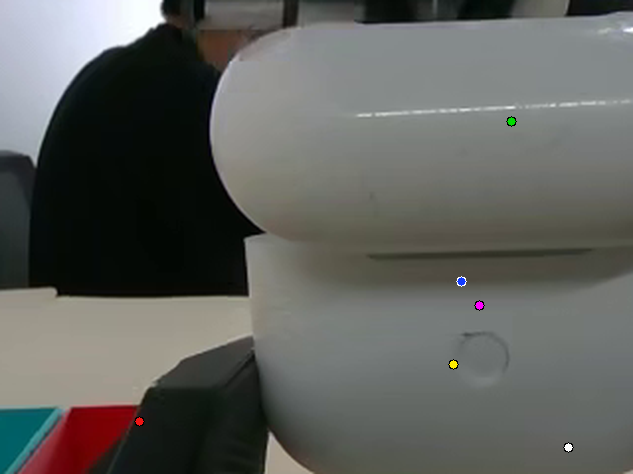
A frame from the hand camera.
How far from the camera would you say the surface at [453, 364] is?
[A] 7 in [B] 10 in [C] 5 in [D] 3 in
D
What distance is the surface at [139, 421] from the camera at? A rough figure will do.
3 in
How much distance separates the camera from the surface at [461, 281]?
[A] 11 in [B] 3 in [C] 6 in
B
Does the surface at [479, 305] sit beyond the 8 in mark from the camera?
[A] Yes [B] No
B
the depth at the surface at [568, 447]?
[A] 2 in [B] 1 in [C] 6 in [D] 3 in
D
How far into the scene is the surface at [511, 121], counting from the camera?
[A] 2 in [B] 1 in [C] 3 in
C
